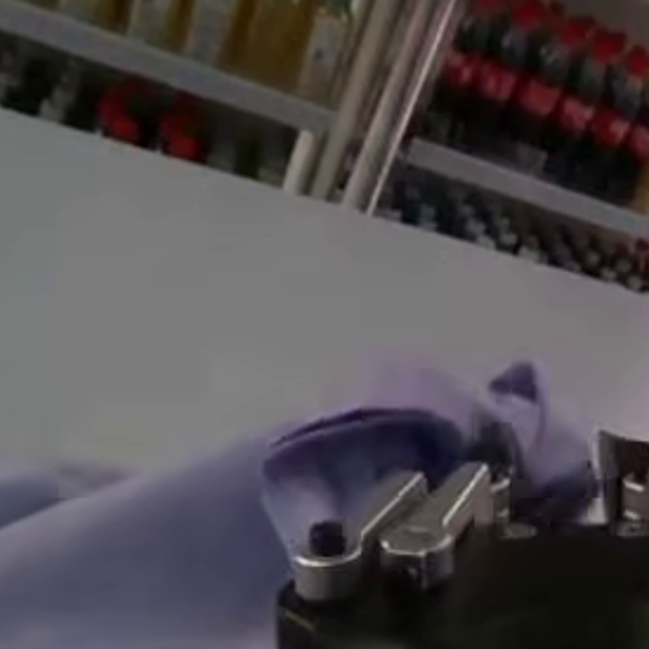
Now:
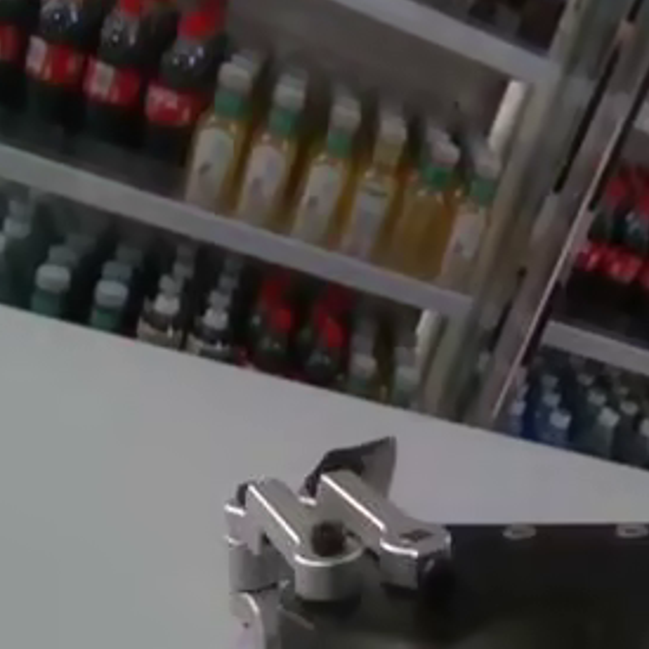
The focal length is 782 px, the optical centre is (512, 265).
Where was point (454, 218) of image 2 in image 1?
[312, 21]
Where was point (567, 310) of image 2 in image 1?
[440, 130]
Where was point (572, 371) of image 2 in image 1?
[451, 202]
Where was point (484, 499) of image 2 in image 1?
[301, 252]
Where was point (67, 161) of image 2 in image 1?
out of view
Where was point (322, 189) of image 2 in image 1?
out of view
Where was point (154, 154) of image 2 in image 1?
out of view
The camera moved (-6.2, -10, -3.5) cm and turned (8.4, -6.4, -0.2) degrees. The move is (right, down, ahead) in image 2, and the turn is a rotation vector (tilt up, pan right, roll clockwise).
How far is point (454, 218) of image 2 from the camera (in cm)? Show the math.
Match in image 1: (312, 21)
Lens distortion: small
With the camera's turn undone = (312, 21) rotated by (-8.4, 6.4, 0.2) degrees = (409, 146)
Parallax in y = 146 − 218 = -72 px
Pixels from centre = 146 − 265 = -119 px
Depth = (focal length × move down − pixels from centre × move ahead) / parallax = (782 × (-10) − (-119) × (-3.5)) / (-72) = (-7820 − 416.5) / (-72) = -8236.5 / (-72) = 114.4 cm
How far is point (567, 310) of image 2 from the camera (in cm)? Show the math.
Match in image 1: (440, 130)
Lens distortion: small
With the camera's turn undone = (440, 130) rotated by (-8.4, 6.4, 0.2) degrees = (528, 246)
Parallax in y = 246 − 310 = -64 px
Pixels from centre = 246 − 265 = -19 px
Depth = (focal length × move down − pixels from centre × move ahead) / parallax = (782 × (-10) − (-19) × (-3.5)) / (-64) = (-7820 − 66.5) / (-64) = -7886.5 / (-64) = 123.2 cm
